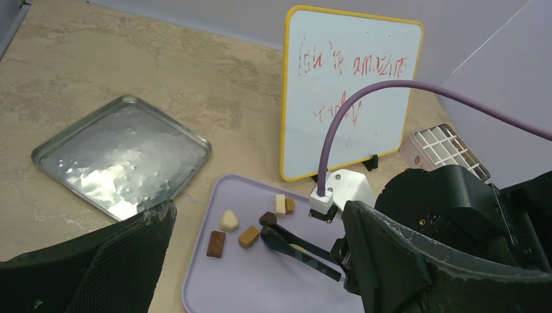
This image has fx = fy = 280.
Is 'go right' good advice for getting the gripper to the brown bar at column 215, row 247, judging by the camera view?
No.
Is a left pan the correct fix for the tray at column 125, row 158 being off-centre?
Yes.
